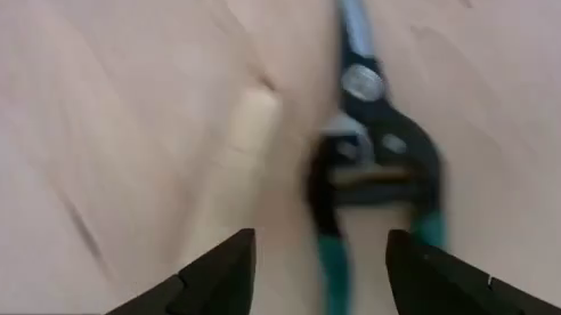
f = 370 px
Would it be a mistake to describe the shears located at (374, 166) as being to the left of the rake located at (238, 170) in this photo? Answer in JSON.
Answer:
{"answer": "yes"}
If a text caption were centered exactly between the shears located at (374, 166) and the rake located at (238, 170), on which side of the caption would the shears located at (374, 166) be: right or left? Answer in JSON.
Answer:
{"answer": "right"}
